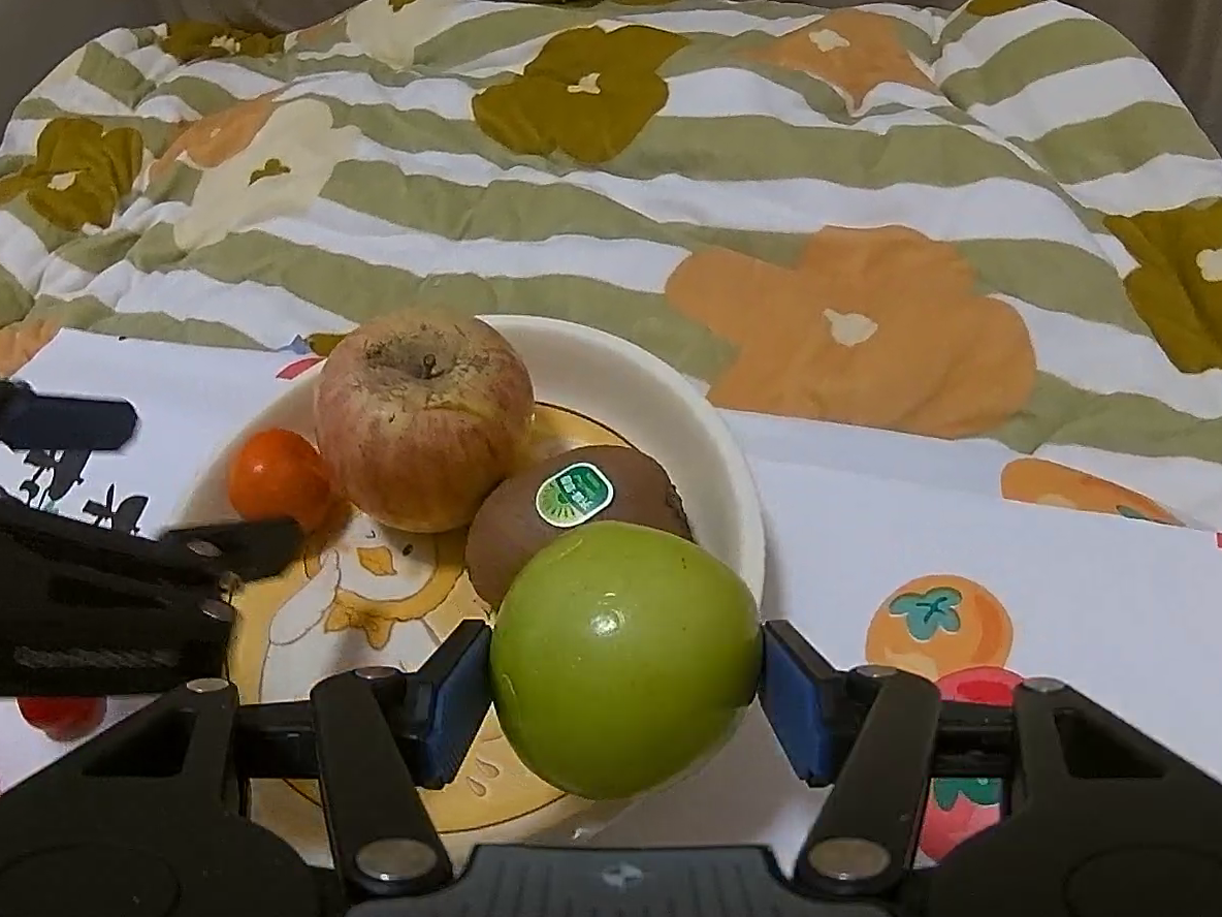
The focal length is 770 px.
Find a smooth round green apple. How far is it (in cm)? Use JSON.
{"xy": [628, 640], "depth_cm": 11.6}
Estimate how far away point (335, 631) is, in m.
0.236
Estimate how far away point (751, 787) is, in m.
0.196
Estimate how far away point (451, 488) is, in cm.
22.0
